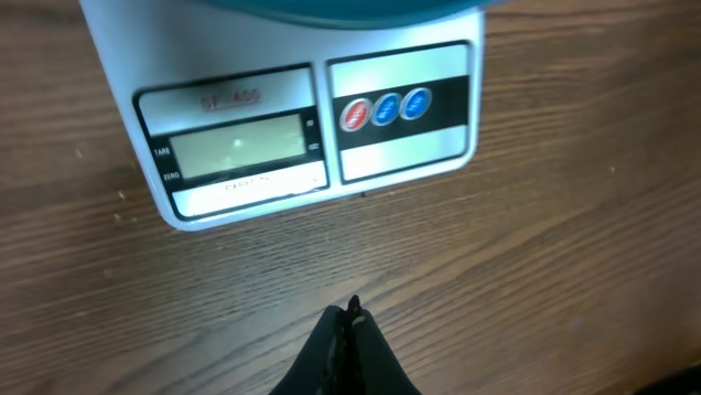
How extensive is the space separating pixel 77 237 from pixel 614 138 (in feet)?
0.999

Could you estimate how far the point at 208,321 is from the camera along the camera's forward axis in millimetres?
187

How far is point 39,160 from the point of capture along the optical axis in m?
0.145

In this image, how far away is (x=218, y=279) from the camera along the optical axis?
18.1cm

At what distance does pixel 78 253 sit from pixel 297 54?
0.131 metres

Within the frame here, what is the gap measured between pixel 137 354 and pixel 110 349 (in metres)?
0.012

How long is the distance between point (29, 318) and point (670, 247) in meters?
0.414

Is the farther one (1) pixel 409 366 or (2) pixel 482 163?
(1) pixel 409 366

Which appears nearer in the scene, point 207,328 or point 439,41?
point 439,41

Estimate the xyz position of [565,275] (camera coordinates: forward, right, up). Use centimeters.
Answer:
(25.2, 15.3, -5.5)

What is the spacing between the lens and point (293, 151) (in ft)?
0.508

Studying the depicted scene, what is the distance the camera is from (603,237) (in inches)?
9.91

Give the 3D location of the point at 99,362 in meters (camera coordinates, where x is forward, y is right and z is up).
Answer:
(0.176, -0.125, -0.082)

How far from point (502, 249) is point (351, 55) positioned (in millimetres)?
157

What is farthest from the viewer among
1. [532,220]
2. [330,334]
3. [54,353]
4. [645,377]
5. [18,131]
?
[645,377]

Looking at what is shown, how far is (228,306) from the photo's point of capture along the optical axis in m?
0.187

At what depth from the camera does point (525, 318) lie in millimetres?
253

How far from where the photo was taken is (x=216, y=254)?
0.177 meters

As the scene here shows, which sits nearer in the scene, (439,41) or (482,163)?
(439,41)

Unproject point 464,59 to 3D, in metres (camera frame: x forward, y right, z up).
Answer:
(0.161, 0.052, 0.063)

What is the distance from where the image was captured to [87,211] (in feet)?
0.509

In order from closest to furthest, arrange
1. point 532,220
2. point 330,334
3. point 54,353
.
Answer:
point 330,334 → point 54,353 → point 532,220

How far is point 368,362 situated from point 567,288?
0.248m
